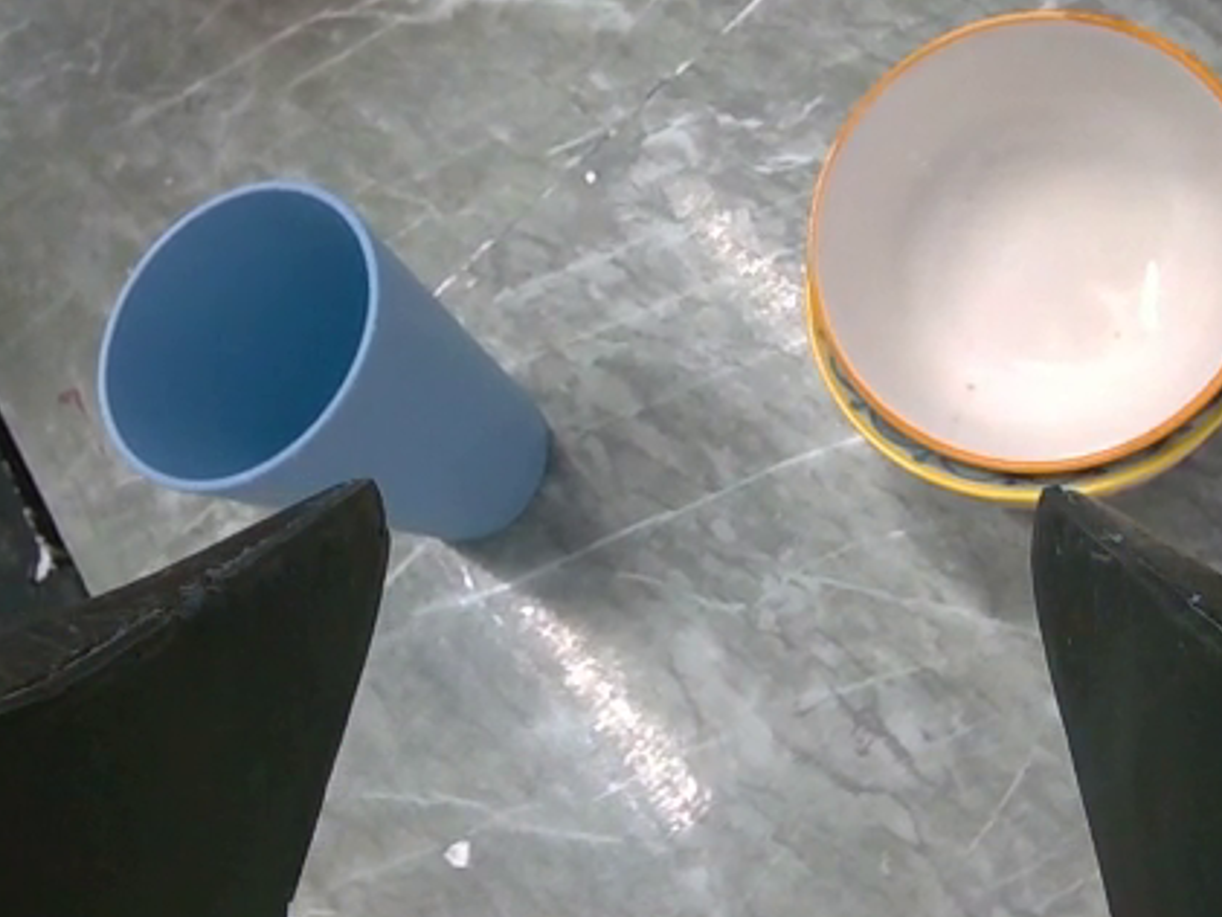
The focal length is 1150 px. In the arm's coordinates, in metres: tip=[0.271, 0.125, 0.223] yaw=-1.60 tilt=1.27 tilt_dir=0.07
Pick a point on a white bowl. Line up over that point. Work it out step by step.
White bowl: at (1046, 262)
Where the gripper would land: (935, 694)
Gap right in the image ≈ 0.045 m
Gap up in the image ≈ 0.102 m
Image right, in the arm's axes = (cos(yaw), sin(yaw)) = (cos(-1.60), sin(-1.60)) = (-0.029, -1.000)
Image up, in the arm's axes = (-sin(yaw), cos(yaw)) = (1.000, -0.029)
Move = gap right × image right + gap up × image up = 0.045 × (-0.029, -1.000) + 0.102 × (1.000, -0.029) = (0.101, -0.048) m
Target = tip + move = (0.271, 0.125) + (0.101, -0.048) = (0.372, 0.077) m
Distance to move = √(0.101² + (-0.048)²) = 0.112 m
Lined up already (within 0.02 m)? 0.112 ≥ 0.02, so no
